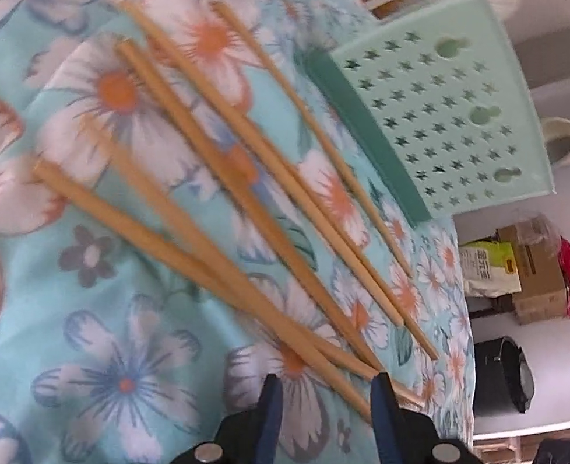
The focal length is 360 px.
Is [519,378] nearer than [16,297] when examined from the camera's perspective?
No

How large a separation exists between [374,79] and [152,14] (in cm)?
17.1

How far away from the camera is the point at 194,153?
12.9 centimetres

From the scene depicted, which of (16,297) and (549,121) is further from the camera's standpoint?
(549,121)

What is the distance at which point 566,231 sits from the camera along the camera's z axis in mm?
1657

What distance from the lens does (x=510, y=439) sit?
5.171 feet

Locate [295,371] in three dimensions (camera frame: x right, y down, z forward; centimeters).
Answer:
(0.4, 5.6, 13.8)

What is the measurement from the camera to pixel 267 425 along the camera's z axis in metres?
0.085

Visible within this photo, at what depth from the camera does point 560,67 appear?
150.5 cm

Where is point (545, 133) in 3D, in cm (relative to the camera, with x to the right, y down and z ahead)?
(22.8, -10.2, 25.4)

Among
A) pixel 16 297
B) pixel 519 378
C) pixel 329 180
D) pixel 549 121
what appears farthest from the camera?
pixel 519 378

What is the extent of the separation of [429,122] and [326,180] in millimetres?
126

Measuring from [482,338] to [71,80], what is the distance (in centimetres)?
205.9

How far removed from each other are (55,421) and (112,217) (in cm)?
5.8

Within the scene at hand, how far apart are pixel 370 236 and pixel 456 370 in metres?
0.195

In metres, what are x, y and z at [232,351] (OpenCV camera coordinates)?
(-0.019, 0.040, 0.117)

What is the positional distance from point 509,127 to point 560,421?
182.4cm

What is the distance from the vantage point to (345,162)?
0.222m

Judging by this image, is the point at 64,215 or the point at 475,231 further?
the point at 475,231

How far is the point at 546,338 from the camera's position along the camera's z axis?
1456 mm

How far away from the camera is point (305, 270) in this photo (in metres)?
0.157

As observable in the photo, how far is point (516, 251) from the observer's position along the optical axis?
1.505m

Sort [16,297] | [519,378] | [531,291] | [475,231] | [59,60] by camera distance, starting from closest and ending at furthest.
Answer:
[16,297] → [59,60] → [519,378] → [531,291] → [475,231]
